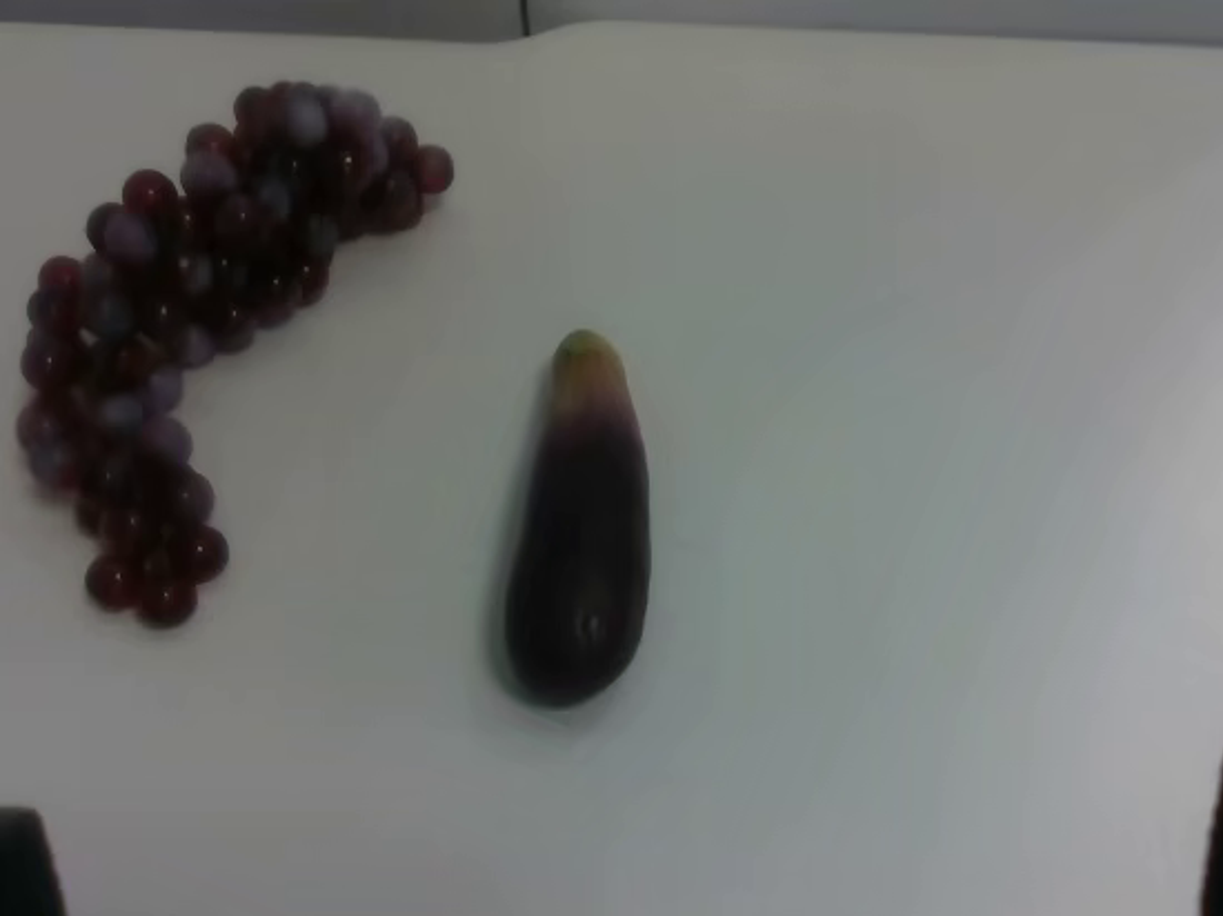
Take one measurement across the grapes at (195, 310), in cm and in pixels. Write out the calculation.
Actual size ≈ 18.3 cm
Opposite edges: (74, 517), (327, 88)
Size in pixels = √((327 - 74)² + (517 - 88)²) = 498 px
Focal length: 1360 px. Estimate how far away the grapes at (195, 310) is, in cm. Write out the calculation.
Distance = focal length × actual size / size in pixels = 1360 × 18.3 / 498 = 50.0 cm
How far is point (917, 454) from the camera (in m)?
0.490
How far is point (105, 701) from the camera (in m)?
0.422
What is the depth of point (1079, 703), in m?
0.432
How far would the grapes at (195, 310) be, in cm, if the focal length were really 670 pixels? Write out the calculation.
Distance = focal length × actual size / size in pixels = 670 × 18.3 / 498 = 24.6 cm
